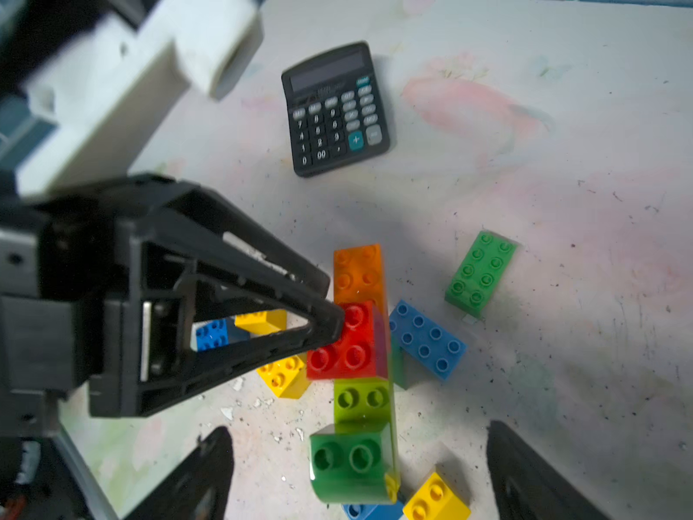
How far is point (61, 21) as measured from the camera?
3.50 inches

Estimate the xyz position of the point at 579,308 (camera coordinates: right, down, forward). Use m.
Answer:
(0.189, 0.037, 0.232)

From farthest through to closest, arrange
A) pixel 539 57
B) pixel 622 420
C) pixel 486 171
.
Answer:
pixel 539 57, pixel 486 171, pixel 622 420

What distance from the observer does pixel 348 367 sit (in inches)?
4.93

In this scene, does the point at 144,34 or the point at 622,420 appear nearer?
the point at 144,34

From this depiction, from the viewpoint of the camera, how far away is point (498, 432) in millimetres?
86

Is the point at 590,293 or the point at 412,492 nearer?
the point at 412,492

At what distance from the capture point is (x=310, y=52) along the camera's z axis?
0.474 m

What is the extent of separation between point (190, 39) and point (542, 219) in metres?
0.293

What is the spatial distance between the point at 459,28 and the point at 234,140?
13.61 inches

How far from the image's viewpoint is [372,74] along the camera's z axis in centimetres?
37.6

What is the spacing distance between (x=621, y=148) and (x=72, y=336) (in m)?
0.409

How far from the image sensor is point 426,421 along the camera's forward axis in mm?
227

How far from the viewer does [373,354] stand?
0.126 m

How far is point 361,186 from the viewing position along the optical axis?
0.340 m

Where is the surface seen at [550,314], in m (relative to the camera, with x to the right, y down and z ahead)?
(0.168, 0.042, 0.236)

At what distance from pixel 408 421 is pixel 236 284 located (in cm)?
19.2
